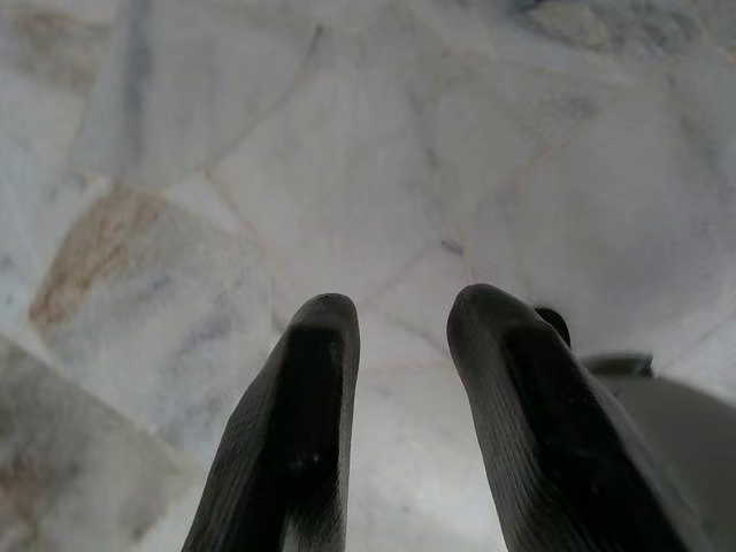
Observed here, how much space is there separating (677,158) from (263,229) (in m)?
0.58

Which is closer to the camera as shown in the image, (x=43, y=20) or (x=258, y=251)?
(x=258, y=251)

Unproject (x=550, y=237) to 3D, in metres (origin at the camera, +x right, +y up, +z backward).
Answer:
(0.240, 0.054, -0.633)

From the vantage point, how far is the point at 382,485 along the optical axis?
65.3cm

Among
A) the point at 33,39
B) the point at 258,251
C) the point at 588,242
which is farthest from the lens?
the point at 33,39

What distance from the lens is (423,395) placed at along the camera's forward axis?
0.65 metres

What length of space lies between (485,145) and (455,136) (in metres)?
0.04

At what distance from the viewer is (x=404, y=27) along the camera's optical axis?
68.7cm

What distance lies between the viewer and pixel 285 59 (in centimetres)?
72.2

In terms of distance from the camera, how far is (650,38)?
2.086 ft

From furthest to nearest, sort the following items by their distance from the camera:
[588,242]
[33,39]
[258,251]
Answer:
[33,39] → [258,251] → [588,242]

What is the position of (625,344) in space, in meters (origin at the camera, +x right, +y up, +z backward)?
(0.330, -0.087, -0.611)

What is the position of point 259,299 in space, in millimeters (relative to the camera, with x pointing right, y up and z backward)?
(-168, -33, -700)

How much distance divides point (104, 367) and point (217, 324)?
209 millimetres

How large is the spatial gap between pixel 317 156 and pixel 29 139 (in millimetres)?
546

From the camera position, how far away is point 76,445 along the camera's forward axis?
74.9cm

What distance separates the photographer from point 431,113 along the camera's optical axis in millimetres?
671

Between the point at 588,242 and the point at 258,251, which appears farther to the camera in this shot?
the point at 258,251

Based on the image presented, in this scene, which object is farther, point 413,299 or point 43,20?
point 43,20

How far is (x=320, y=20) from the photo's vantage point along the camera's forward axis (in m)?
0.71

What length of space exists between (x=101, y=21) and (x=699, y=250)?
3.368 ft

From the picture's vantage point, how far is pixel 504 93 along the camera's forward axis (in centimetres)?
65.6

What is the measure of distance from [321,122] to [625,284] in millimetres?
481
